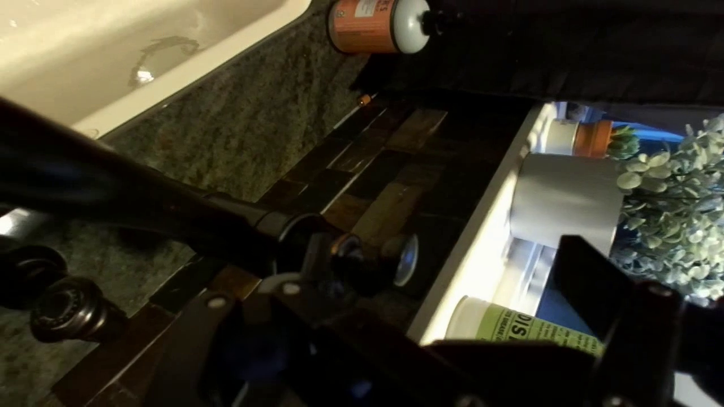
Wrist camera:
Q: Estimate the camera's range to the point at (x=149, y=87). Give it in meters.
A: 0.396 meters
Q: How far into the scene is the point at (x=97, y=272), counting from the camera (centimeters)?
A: 35.1 centimeters
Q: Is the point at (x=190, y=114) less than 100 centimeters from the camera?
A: yes
